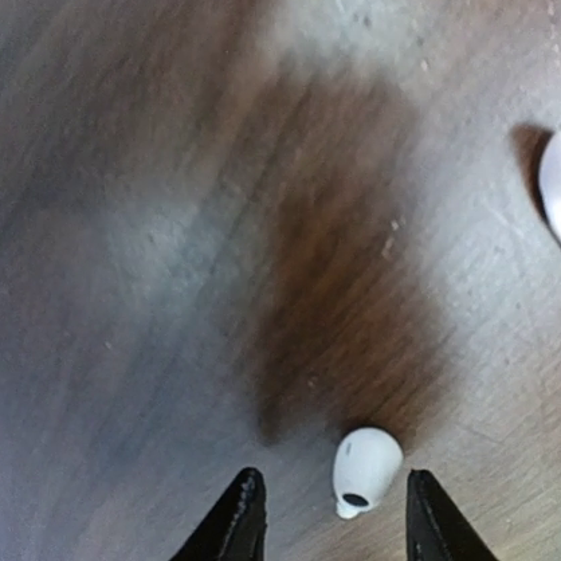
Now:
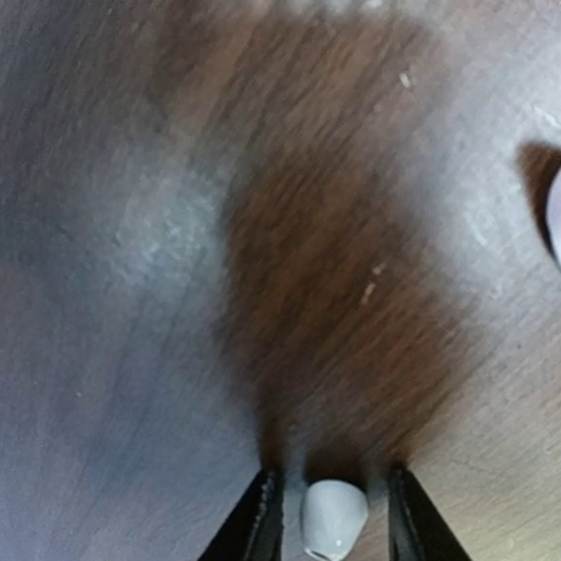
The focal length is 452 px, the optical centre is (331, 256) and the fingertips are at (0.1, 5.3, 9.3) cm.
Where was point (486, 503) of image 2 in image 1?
[487, 476]
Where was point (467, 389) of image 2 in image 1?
[471, 348]
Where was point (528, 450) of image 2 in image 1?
[527, 417]
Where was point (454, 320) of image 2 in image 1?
[461, 275]
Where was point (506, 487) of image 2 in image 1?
[507, 458]
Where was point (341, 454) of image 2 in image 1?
[355, 411]
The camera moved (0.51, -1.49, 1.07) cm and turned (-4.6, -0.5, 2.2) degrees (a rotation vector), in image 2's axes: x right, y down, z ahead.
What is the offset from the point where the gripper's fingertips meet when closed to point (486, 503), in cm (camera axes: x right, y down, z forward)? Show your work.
Match in image 1: (487, 476)
Lens distortion: too large to triangulate
Depth ≈ 9.8 cm
Right of the camera ≈ 3.9 cm
Down from the camera ≈ 6.2 cm
Offset = (right, down, depth) − fingertips = (3.9, 6.2, 9.8) − (0.1, 5.3, 9.3) = (3.8, 0.9, 0.5) cm
Between the fingers? maybe
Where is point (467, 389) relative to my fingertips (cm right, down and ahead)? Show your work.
Match in image 1: (471, 348)
Lens distortion: large, but it has little effect on this depth
With the camera's turn undone = (471, 348) rotated by (4.6, 0.5, -2.2) degrees = (476, 306)
Parallax in y = 306 − 389 = -83 px
Pixels from centre = 306 − 256 = 50 px
Depth = (focal length × move down − pixels from centre × move ahead) / parallax = (452 × (-1.49) − 50 × 1.07) / (-83) = (-673.48 − 53.5) / (-83) = -726.98 / (-83) = 8.8 cm
Right of the camera ≈ 2.8 cm
Down from the camera ≈ 2.7 cm
Offset = (right, down, depth) − fingertips = (2.8, 2.7, 8.8) − (0.1, 5.3, 9.3) = (2.7, -2.6, -0.5) cm
Between the fingers? no
